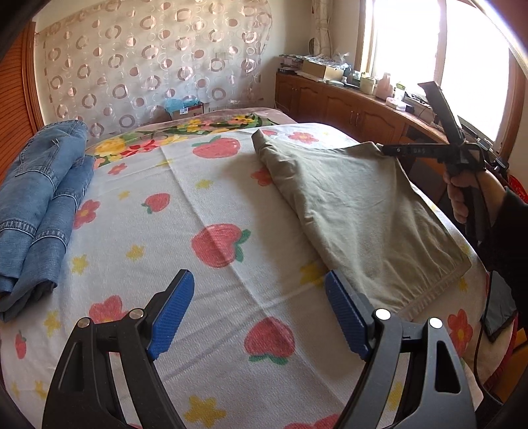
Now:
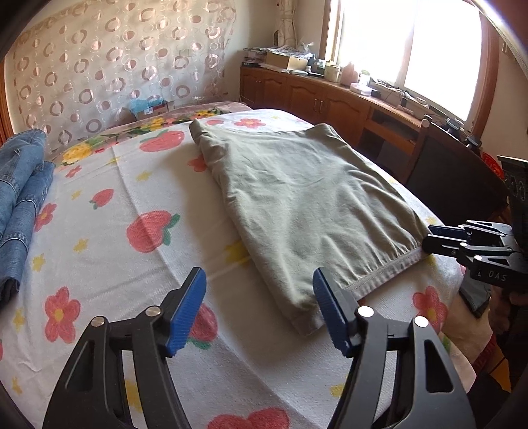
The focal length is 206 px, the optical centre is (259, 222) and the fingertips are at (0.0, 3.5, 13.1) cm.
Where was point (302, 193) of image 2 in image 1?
[365, 217]
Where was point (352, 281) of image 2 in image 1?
[411, 300]
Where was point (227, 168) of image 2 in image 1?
[301, 187]
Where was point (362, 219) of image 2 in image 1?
[414, 244]
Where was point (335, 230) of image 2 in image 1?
[393, 255]
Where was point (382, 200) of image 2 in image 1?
[427, 225]
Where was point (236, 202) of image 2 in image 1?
[314, 223]
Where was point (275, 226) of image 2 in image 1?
[351, 249]
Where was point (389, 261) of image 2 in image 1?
[435, 282]
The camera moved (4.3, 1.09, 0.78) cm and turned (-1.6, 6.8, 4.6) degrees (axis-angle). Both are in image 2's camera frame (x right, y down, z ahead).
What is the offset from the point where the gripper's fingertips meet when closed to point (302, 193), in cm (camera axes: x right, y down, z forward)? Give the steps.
Same point in image 1: (365, 217)
Lens distortion: too large to triangulate
Depth by eye ≈ 20.0 cm
Right of the camera = (x - centre x) × depth / focal length = (302 - 259) × 20.0 / 206 = 4.2 cm
Down from the camera = (y - centre y) × depth / focal length = (193 - 222) × 20.0 / 206 = -2.8 cm
Offset = (right, down, depth) - fingertips = (4.2, -2.8, 20.0) - (0.0, 3.5, 13.1) = (4.2, -6.3, 6.9) cm
Is that point where the fingertips would close? no
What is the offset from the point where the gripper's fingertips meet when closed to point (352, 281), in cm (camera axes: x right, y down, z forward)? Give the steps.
Same point in image 1: (411, 300)
Lens distortion: too large to triangulate
Depth by eye ≈ 13.9 cm
Right of the camera ≈ 7.0 cm
Down from the camera ≈ 4.4 cm
Offset = (right, down, depth) - fingertips = (7.0, 4.4, 13.9) - (0.0, 3.5, 13.1) = (7.0, 0.9, 0.8) cm
Is that point where the fingertips would close? no
